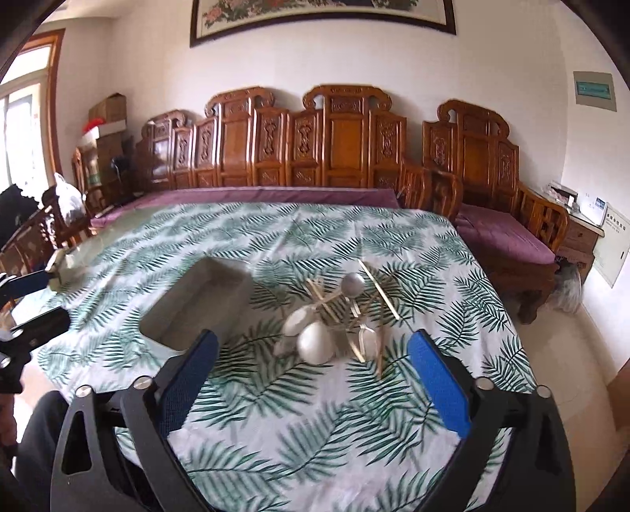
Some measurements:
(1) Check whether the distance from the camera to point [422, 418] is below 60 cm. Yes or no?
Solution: yes
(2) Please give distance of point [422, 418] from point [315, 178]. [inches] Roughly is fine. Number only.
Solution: 53
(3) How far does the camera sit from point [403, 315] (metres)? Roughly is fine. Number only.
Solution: 0.38
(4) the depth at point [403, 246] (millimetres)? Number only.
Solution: 566
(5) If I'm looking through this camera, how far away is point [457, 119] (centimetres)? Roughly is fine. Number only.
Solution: 106
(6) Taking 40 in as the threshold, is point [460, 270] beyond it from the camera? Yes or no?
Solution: no
